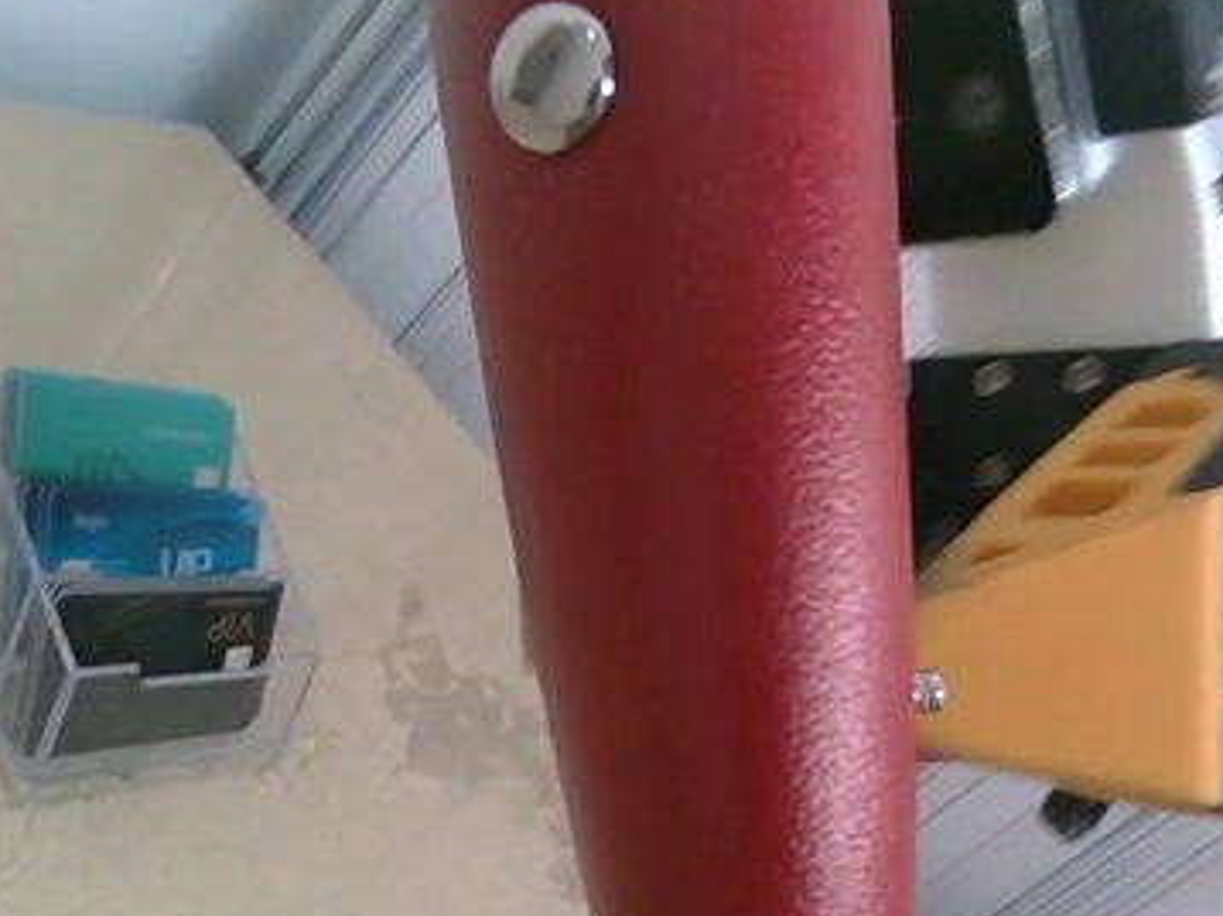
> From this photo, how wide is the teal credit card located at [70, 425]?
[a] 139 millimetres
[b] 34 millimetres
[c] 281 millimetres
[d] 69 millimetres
[b]
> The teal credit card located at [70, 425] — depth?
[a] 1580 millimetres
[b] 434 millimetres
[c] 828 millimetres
[b]
